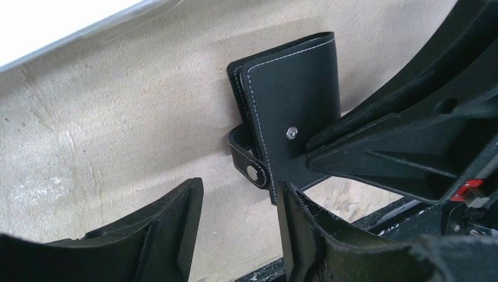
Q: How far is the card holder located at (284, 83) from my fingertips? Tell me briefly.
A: I'd put it at 0.066 m.
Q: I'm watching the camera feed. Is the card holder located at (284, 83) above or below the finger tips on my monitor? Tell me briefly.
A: In the photo, the card holder located at (284, 83) is above the finger tips.
